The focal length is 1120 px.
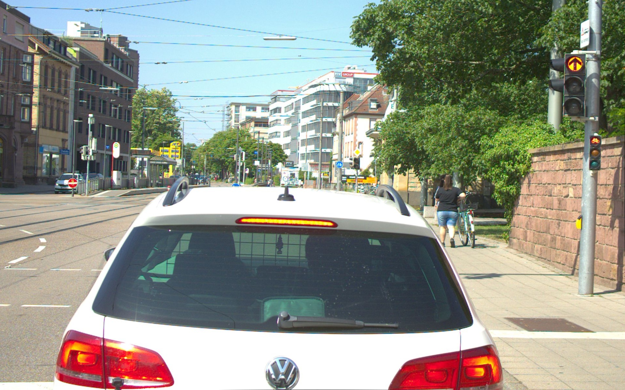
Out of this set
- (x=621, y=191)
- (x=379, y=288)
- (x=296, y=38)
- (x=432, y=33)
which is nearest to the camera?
(x=379, y=288)

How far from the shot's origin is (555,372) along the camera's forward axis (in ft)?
27.6

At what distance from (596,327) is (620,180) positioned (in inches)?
197

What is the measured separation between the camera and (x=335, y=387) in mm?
3611

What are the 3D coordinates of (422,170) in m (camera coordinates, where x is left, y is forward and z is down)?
(-5.92, 58.86, -1.08)

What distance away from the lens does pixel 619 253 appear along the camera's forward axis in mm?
15753

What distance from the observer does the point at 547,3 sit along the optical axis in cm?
2614

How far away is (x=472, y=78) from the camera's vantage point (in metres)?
29.5

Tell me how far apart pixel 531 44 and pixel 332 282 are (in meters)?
24.2

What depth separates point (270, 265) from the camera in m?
3.89

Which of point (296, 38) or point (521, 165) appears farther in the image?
point (296, 38)

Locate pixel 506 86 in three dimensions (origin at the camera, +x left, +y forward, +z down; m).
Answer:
(-5.82, 33.10, -3.09)

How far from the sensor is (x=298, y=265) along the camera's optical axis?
394 centimetres

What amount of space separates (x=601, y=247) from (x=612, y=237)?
173 cm

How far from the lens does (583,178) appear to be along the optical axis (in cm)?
1796

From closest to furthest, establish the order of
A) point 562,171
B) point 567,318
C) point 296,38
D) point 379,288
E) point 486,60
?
point 379,288 → point 567,318 → point 562,171 → point 486,60 → point 296,38

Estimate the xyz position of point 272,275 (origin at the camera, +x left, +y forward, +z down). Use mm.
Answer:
(128, 3759, 283)

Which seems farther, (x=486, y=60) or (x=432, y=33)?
(x=486, y=60)

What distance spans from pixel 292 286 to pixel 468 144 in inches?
1384

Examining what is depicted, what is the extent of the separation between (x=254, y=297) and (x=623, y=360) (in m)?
5.97

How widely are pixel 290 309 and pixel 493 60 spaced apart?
92.5 ft

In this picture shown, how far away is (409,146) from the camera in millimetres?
51732

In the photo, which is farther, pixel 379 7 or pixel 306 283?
pixel 379 7
